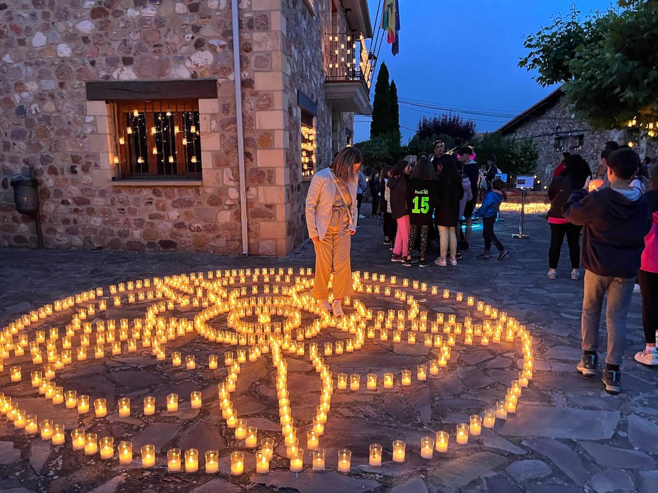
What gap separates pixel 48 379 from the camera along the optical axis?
13.2 feet

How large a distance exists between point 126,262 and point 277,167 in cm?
316

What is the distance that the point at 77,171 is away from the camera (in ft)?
30.8

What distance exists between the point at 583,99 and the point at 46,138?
11.5 m

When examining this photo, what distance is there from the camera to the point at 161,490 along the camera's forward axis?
265 centimetres

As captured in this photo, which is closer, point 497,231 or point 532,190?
point 497,231

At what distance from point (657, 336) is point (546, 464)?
2206 millimetres

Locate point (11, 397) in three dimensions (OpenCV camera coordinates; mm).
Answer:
(-2477, 1178, 3768)

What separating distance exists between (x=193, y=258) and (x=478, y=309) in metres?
5.24

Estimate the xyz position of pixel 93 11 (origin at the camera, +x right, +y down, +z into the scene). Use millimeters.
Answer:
(-4323, -4310, 8844)

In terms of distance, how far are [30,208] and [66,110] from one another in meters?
2.04

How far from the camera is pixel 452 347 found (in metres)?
4.81

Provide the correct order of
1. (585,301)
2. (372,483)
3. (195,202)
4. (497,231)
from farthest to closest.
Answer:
1. (497,231)
2. (195,202)
3. (585,301)
4. (372,483)

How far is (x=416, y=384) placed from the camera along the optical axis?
4.00 m

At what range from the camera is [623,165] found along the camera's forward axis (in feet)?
11.4

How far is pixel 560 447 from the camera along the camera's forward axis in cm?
304

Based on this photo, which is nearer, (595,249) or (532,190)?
(595,249)

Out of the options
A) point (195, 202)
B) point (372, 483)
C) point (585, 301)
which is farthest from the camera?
point (195, 202)

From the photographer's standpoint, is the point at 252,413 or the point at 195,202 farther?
the point at 195,202

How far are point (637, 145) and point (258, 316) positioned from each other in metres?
15.2

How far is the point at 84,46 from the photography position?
29.3ft

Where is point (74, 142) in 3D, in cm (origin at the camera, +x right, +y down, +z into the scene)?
(-489, -201, 929)

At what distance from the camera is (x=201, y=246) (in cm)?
930
